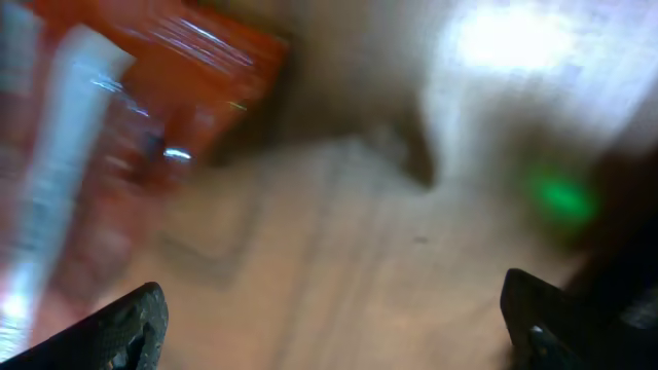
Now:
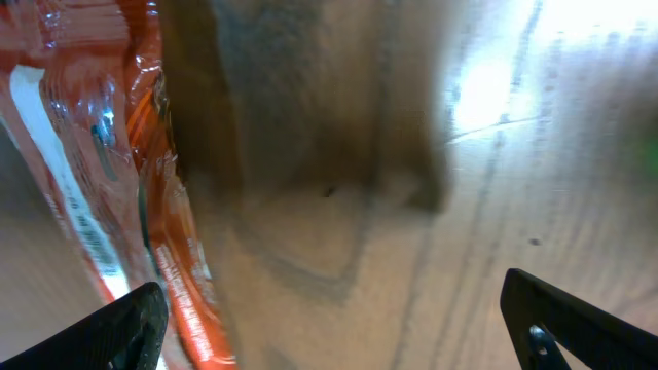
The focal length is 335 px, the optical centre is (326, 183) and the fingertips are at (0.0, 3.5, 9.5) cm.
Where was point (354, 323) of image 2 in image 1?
[238, 309]
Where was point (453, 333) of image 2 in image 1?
[339, 326]
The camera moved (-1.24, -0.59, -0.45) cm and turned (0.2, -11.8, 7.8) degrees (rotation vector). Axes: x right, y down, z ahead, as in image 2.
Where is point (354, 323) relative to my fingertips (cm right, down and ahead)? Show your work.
Match in image 1: (238, 309)
Lens distortion: small
With the camera's turn undone = (238, 309) rotated by (-0.2, 11.8, -7.8) degrees = (326, 313)
Disparity in x = 326 − 354 = -28 px
Pixels from centre = 326 − 326 = 0 px
Depth = (focal length × move right − pixels from centre × move ahead) / disparity = (335 × (-1.24) − 0 × (-0.45)) / (-28) = (-415.4 − 0) / (-28) = -415.4 / (-28) = 14.8 cm
Right of the camera = (x − centre x) × depth / focal length = (354 − 326) × 14.8 / 335 = 1.2 cm
Down from the camera = (y − centre y) × depth / focal length = (323 − 183) × 14.8 / 335 = 6.2 cm
From the fingertips = (right, down, depth) − fingertips = (1.2, 6.2, 14.8) − (0.0, 3.5, 9.5) = (1.2, 2.7, 5.3) cm
Between the fingers? no
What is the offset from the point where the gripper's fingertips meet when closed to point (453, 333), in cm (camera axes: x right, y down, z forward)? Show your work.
Match in image 1: (339, 326)
Lens distortion: small
With the camera's turn undone = (339, 326) rotated by (-0.2, 11.8, -7.8) degrees = (430, 325)
Disparity in x = 430 − 453 = -23 px
Pixels from centre = 430 − 326 = 104 px
Depth = (focal length × move right − pixels from centre × move ahead) / disparity = (335 × (-1.24) − 104 × (-0.45)) / (-23) = (-415.4 − (-46.8)) / (-23) = -368.6 / (-23) = 16.0 cm
Right of the camera = (x − centre x) × depth / focal length = (453 − 326) × 16.0 / 335 = 6.1 cm
Down from the camera = (y − centre y) × depth / focal length = (333 − 183) × 16.0 / 335 = 7.2 cm
From the fingertips = (right, down, depth) − fingertips = (6.1, 7.2, 16.0) − (0.0, 3.5, 9.5) = (6.1, 3.7, 6.5) cm
Between the fingers? no
